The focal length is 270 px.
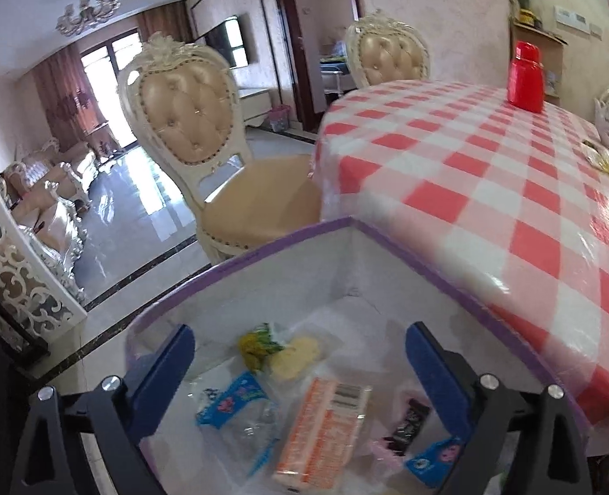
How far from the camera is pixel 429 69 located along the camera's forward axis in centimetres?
119.3

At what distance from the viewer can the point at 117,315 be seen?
119.9cm

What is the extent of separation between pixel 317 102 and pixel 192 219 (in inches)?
73.41

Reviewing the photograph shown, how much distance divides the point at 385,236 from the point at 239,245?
0.611 metres

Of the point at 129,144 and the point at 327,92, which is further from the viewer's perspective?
the point at 129,144

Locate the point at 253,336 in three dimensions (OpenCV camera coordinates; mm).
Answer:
(-53, 94, 272)

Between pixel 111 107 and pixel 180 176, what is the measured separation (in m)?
4.405

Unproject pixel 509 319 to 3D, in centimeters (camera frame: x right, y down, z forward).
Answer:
(14.7, 5.1, 14.8)

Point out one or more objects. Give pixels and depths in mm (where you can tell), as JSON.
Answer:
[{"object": "barcode", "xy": [347, 396], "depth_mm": 199}, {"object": "small blue packet", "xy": [434, 457], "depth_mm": 153}, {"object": "cream upholstered chair", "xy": [197, 139], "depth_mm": 836}, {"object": "small black sachet", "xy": [407, 424], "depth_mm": 186}, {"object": "pale yellow snack", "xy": [286, 353], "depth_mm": 271}, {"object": "red plastic bottle", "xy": [527, 78]}]

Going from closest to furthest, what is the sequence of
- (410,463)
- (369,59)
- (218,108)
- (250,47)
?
(410,463)
(218,108)
(369,59)
(250,47)

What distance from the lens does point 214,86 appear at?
86.2 centimetres

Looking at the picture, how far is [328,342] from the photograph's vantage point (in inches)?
11.50

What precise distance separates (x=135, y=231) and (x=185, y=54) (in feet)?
4.948

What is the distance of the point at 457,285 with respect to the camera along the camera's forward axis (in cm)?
18.6

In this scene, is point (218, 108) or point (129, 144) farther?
point (129, 144)

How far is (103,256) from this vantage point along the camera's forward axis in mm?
1645

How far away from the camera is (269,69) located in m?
2.555

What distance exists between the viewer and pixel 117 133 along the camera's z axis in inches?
138.12
